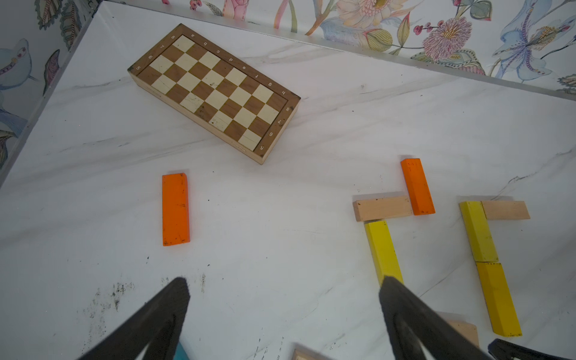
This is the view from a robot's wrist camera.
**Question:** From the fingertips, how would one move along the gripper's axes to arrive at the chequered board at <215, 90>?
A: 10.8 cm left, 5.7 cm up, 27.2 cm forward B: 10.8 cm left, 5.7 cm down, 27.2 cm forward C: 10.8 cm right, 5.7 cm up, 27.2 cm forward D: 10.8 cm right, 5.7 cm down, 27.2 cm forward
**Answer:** A

